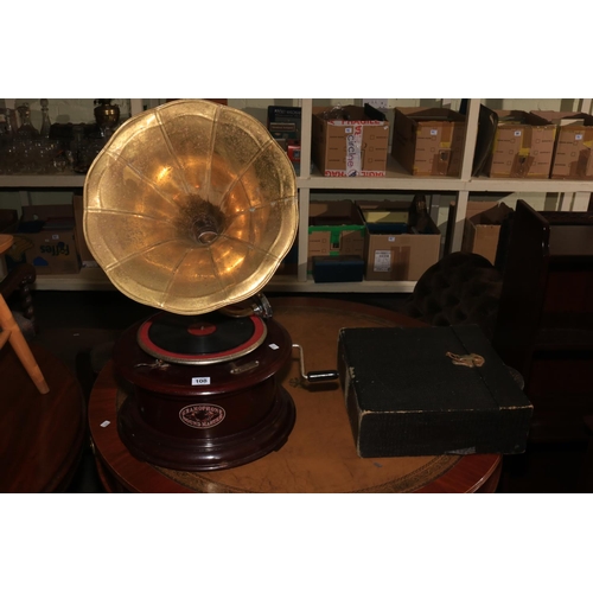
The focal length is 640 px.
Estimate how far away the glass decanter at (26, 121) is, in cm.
390.4
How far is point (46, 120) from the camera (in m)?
3.967
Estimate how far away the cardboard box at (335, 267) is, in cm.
405.9
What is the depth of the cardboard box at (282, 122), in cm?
412.1
